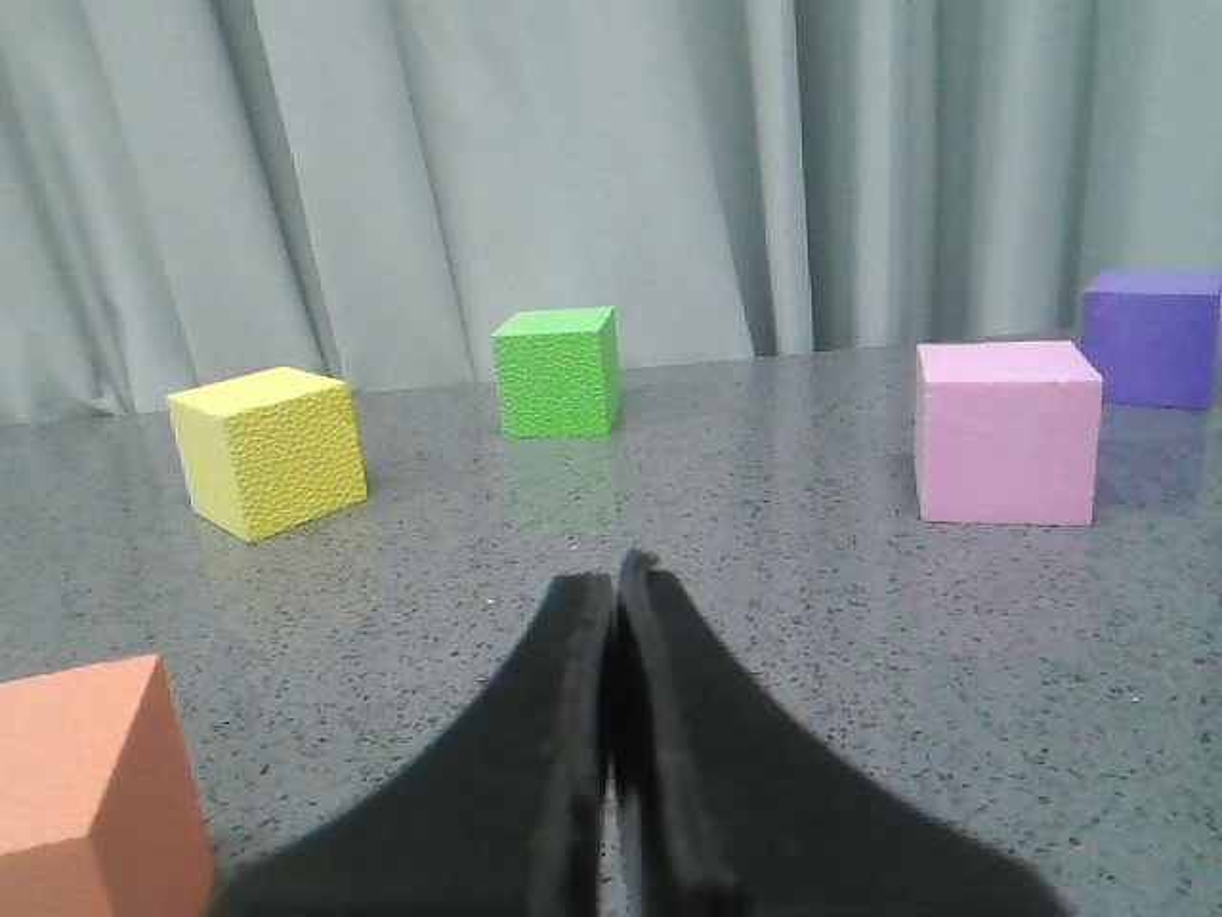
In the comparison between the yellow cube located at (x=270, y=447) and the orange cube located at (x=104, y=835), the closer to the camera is the orange cube.
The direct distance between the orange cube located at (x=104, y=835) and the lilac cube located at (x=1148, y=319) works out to forty-nine centimetres.
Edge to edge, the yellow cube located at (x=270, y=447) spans eight centimetres.
